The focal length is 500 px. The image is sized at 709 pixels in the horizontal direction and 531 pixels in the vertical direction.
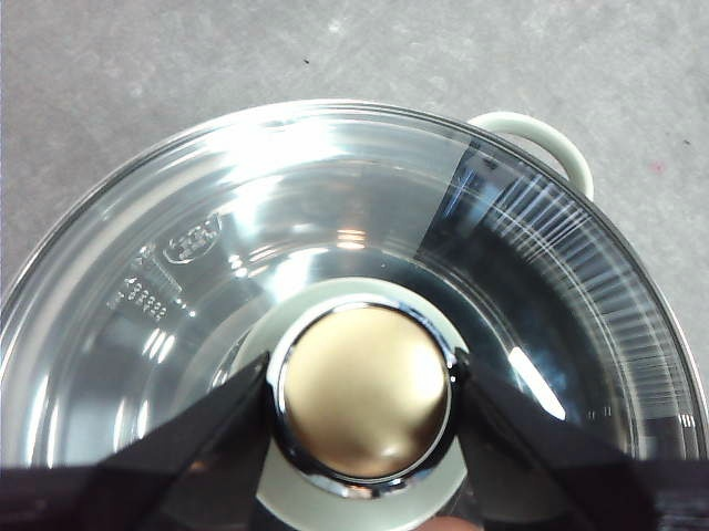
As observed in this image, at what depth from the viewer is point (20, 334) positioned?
166 mm

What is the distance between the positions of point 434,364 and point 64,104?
0.353 metres

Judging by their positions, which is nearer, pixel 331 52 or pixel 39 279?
pixel 39 279

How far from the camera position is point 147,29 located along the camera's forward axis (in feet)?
1.242

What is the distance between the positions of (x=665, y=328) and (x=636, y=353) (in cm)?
1.4

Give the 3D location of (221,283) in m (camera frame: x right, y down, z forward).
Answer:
(-0.062, 0.008, 0.219)

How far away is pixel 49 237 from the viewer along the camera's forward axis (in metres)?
0.178

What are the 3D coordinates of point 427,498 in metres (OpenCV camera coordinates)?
(0.016, 0.059, 0.128)

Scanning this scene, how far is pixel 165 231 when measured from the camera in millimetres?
195

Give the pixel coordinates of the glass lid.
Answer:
(221, 266)

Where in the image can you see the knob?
(363,389)

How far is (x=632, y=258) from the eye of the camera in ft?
0.629

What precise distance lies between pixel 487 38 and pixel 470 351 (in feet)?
0.919

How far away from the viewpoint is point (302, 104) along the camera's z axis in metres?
0.208

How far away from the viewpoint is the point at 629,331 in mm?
192

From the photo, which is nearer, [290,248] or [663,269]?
[290,248]

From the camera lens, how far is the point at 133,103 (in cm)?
35.5

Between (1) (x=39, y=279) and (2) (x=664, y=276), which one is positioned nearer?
(1) (x=39, y=279)

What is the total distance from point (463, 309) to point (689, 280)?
8.08 inches
